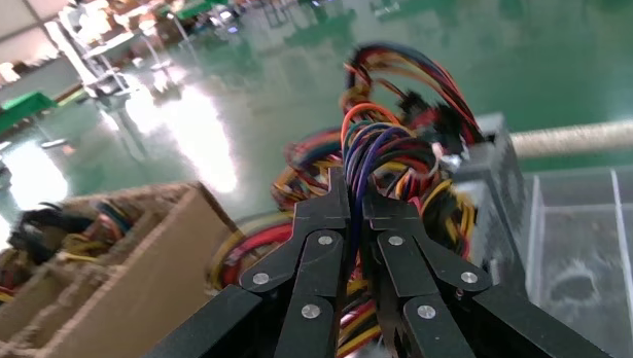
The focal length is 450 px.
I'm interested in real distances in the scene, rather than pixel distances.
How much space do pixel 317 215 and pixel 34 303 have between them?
481 millimetres

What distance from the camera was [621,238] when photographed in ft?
1.41

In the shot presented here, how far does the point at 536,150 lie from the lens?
0.49m

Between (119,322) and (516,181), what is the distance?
37.6 cm

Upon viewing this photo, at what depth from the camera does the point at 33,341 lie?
39.8 cm

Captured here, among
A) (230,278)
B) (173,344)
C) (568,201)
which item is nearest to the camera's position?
(173,344)

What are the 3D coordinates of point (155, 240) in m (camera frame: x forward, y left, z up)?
(0.416, 0.148, -0.057)

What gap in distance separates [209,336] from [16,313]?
0.50 metres

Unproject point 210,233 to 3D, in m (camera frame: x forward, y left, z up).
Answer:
(0.463, 0.109, -0.056)

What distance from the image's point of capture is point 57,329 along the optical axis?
1.358 feet

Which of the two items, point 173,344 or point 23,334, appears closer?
point 173,344

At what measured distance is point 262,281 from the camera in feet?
0.33

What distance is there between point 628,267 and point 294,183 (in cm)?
31.6

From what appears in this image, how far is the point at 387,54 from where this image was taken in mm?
401

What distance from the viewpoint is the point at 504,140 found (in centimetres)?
40.7

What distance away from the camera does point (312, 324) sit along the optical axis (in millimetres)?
86

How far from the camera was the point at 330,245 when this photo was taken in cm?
11.5

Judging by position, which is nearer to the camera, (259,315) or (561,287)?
(259,315)

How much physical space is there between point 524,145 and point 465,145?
0.14 meters

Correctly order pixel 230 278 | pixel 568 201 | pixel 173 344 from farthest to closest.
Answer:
pixel 568 201 → pixel 230 278 → pixel 173 344

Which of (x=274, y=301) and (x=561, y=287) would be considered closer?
(x=274, y=301)

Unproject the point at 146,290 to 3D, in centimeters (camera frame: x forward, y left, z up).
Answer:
(39.7, 15.0, -9.9)
